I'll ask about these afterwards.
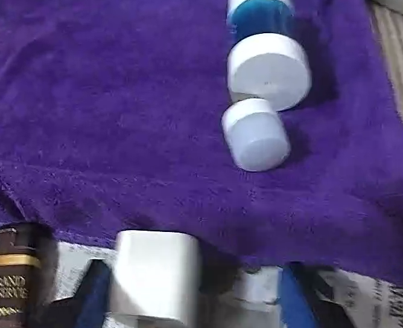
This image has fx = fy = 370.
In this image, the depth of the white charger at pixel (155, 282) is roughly 11 centimetres.
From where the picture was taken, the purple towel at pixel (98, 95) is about 19 centimetres away.
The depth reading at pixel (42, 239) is 14 centimetres.
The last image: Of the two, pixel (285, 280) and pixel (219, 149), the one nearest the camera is pixel (285, 280).
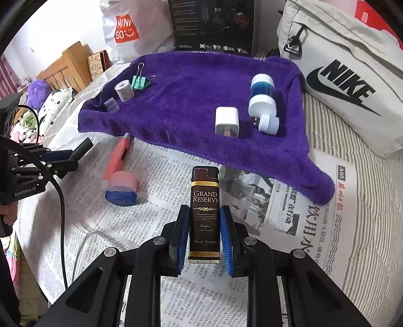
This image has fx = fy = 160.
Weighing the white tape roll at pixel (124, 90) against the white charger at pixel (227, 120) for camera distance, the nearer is the white charger.
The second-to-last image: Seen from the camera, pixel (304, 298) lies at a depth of 9 centimetres.
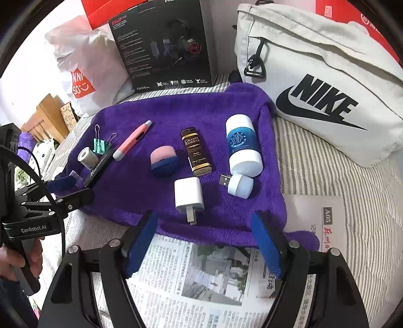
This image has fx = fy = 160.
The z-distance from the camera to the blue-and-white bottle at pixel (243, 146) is 16 centimetres.
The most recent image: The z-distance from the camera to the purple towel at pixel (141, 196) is 18 centimetres.
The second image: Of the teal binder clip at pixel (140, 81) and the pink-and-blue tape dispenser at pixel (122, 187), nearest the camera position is the pink-and-blue tape dispenser.
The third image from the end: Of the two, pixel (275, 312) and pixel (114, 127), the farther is pixel (114, 127).
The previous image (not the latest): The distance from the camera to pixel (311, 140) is 18 centimetres.
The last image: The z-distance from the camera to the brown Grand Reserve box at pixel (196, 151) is 19 centimetres.
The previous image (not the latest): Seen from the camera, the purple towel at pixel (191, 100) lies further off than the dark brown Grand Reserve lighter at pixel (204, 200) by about 11 centimetres.
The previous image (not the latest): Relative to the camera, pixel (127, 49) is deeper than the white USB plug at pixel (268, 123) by 16 centimetres.
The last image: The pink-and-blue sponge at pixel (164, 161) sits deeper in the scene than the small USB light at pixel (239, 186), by 3 centimetres.
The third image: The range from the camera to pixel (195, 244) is 15 centimetres.
